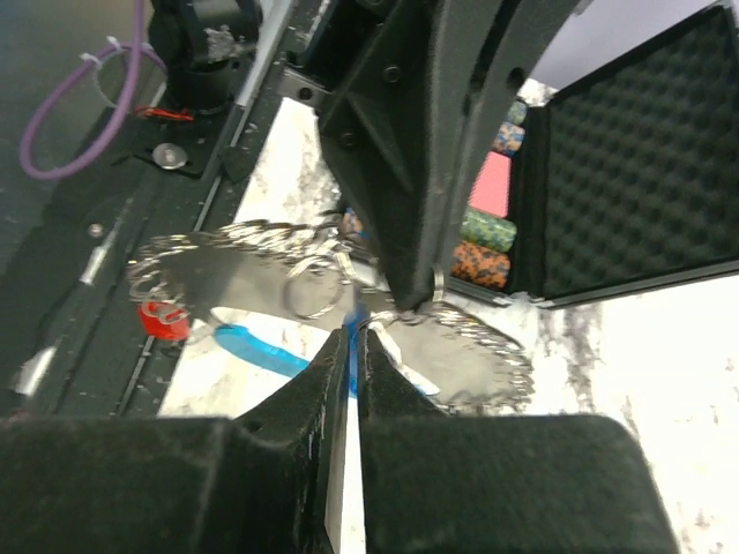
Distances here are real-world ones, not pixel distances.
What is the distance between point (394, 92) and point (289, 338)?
295 mm

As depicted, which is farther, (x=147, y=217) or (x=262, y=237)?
(x=147, y=217)

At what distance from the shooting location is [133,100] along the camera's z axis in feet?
1.521

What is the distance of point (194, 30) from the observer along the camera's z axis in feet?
1.203

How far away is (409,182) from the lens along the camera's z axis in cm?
14.7

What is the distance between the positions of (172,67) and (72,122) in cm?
11.7

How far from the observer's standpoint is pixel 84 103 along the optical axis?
0.447m

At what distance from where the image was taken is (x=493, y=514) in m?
0.030

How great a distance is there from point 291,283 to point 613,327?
492mm

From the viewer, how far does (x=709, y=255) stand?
354 mm

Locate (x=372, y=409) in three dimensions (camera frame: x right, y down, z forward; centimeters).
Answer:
(0.0, 2.3, 8.2)

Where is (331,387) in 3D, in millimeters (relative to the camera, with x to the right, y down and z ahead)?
(-10, 25, 107)

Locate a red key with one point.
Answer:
(162, 321)

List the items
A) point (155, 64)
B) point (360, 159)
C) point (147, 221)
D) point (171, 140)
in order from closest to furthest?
1. point (360, 159)
2. point (147, 221)
3. point (171, 140)
4. point (155, 64)

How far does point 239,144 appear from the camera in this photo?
48.4 cm

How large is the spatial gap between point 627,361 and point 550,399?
0.123 meters

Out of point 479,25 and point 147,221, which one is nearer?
point 479,25

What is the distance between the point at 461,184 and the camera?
145 millimetres
